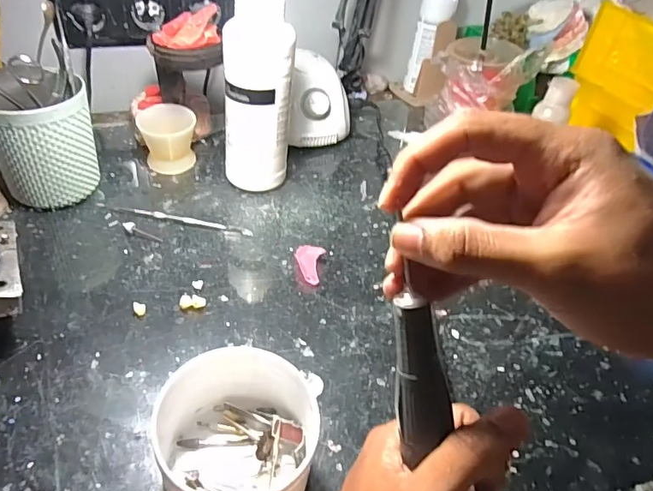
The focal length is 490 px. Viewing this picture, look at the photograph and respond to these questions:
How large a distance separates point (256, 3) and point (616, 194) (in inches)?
13.98

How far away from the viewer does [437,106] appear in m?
0.649

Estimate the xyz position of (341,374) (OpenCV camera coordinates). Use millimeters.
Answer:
(10, 98, 368)

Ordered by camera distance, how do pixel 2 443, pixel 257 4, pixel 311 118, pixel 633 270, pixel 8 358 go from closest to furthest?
pixel 633 270
pixel 2 443
pixel 8 358
pixel 257 4
pixel 311 118

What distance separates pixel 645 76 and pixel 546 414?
420mm

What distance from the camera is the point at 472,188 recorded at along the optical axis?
0.719 feet

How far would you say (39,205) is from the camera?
1.491ft

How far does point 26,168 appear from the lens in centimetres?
42.7

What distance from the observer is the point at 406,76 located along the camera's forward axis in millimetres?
767

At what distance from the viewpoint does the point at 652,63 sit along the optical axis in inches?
22.21

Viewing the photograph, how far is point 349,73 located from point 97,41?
0.339m

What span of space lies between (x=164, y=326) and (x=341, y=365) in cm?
14.3

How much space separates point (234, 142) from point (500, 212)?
0.334m

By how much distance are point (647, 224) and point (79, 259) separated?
414 millimetres

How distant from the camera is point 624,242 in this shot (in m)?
0.175

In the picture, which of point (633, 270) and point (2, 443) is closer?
point (633, 270)

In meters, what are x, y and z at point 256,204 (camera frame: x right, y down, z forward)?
(-0.076, -0.044, 0.513)

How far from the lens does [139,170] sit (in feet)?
1.736

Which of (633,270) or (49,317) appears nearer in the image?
(633,270)

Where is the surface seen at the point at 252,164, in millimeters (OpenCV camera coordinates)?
(-79, -85, 507)

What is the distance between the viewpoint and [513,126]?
19.1cm

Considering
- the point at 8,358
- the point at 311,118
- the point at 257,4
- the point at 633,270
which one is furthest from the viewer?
the point at 311,118

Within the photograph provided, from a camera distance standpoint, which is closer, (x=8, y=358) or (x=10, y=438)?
(x=10, y=438)
